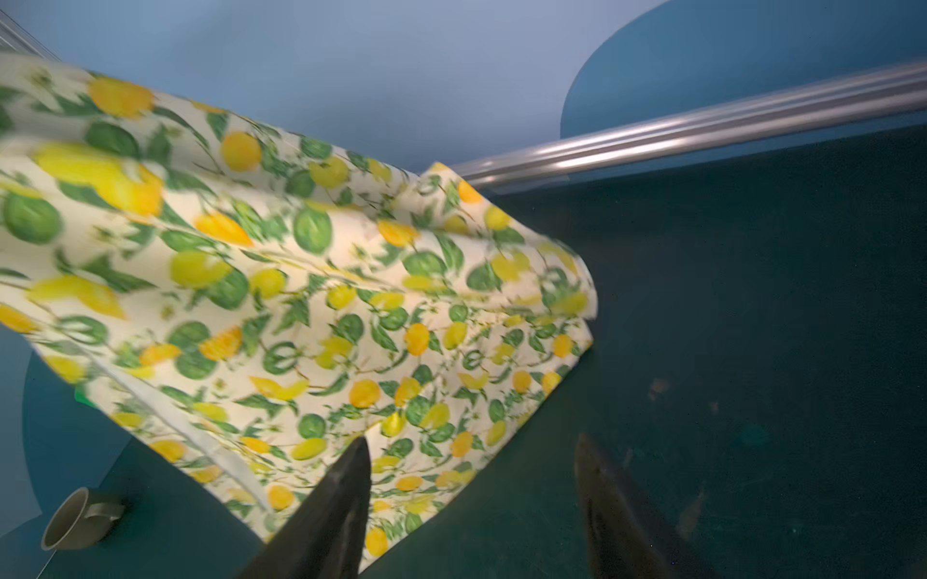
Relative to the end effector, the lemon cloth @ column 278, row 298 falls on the left.
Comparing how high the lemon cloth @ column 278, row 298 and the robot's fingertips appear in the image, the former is higher.
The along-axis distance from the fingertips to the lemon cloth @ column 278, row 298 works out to 10.4 cm.
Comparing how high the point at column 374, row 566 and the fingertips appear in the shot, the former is lower.
